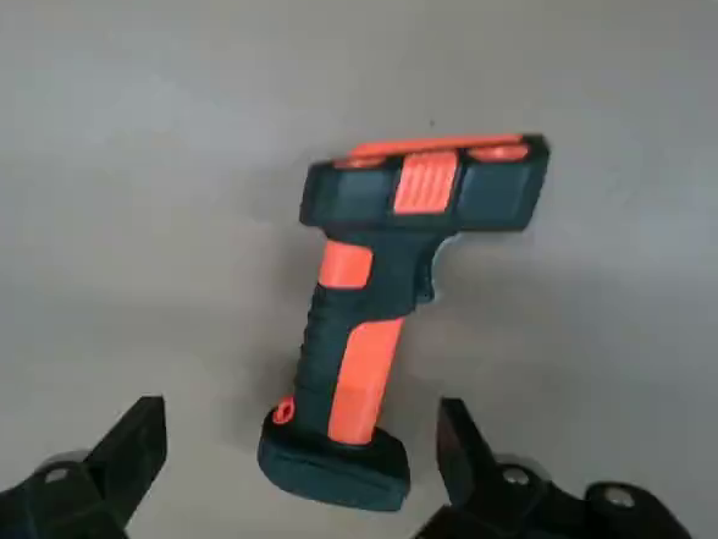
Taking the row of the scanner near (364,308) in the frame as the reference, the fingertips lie below it.
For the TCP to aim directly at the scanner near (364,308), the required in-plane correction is 23 mm to the right and 19 mm up.
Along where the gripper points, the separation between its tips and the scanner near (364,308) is 56 mm.
